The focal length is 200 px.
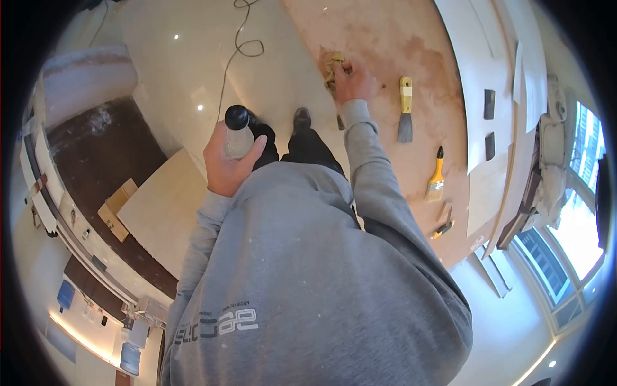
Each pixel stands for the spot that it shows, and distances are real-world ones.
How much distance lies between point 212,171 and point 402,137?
0.492m

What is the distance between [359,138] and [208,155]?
0.912 ft

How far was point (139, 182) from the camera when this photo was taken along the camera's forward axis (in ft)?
3.289

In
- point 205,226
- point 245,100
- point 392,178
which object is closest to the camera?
point 205,226

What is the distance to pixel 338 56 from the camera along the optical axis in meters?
0.365

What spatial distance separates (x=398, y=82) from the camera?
41.1 cm

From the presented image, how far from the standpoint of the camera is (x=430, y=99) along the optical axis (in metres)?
0.437

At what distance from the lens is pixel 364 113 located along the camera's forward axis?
0.377 meters

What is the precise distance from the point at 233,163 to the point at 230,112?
0.102 m

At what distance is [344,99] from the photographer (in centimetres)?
36.5

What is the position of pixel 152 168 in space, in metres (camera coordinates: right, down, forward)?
(-1.183, -0.257, 1.093)

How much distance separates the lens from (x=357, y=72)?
1.110 feet

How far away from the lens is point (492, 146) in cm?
53.5

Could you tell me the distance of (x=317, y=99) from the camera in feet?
3.680

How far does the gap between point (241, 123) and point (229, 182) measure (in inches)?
4.67

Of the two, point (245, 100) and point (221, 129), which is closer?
point (221, 129)

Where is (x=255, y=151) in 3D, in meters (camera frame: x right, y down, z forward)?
(-0.093, -0.086, 0.308)

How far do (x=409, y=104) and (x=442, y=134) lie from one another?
7.01 inches

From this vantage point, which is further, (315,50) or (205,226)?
(315,50)

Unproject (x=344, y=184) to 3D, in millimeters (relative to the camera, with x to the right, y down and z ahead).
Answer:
(81, -45, 486)

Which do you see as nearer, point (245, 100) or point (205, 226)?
point (205, 226)

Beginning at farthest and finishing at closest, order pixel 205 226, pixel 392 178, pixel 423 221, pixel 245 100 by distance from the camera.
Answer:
pixel 245 100 → pixel 423 221 → pixel 392 178 → pixel 205 226

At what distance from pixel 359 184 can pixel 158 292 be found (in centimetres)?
106.1
